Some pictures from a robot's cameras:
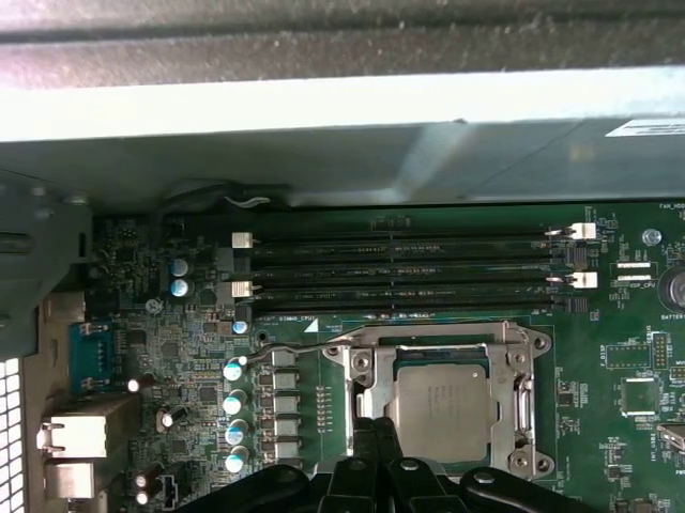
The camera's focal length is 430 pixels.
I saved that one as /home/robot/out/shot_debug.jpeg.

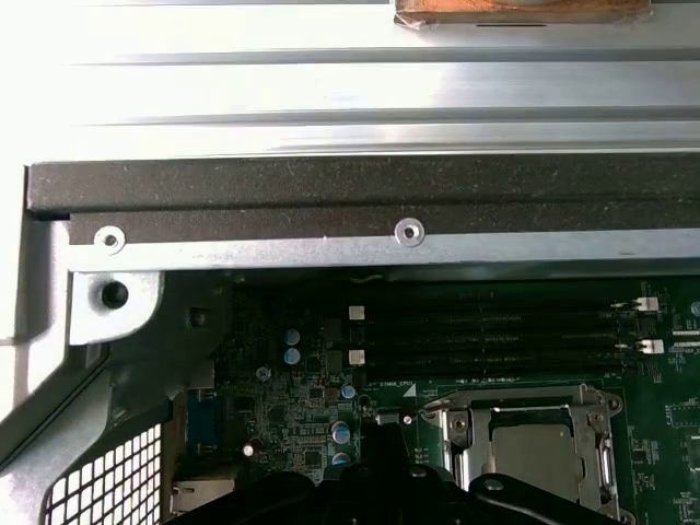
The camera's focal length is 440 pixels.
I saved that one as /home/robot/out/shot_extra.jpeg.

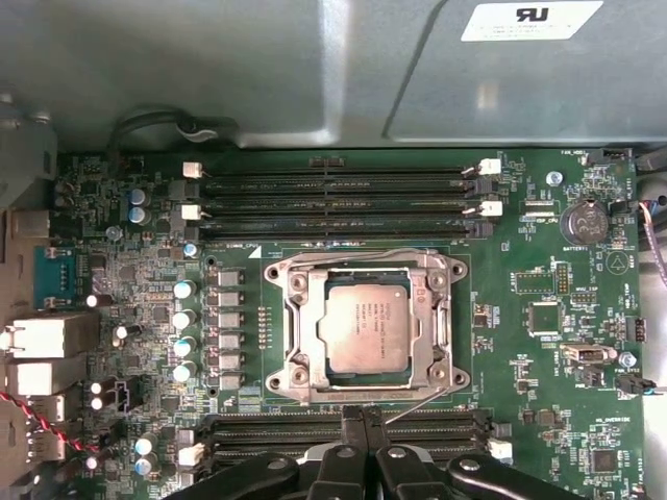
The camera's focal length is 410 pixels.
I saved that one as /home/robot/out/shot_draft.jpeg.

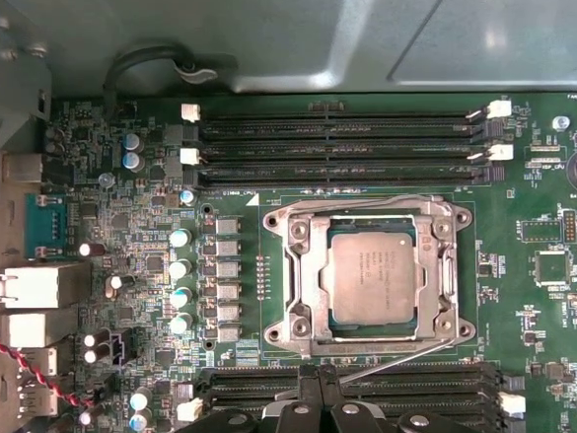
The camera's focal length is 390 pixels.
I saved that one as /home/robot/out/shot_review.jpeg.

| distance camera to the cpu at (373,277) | 7.2 inches |
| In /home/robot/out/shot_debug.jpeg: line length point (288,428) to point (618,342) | 6.1 inches |
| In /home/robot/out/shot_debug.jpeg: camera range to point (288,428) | 7.4 inches |
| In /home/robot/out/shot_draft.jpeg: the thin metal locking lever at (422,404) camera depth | 8.2 inches |
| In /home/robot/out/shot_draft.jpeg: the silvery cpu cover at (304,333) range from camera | 8.0 inches |
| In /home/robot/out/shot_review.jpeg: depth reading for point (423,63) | 6.6 inches |
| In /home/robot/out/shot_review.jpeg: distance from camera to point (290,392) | 6.9 inches |
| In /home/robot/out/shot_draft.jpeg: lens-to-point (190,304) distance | 8.3 inches |
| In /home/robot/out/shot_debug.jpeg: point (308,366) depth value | 7.6 inches |
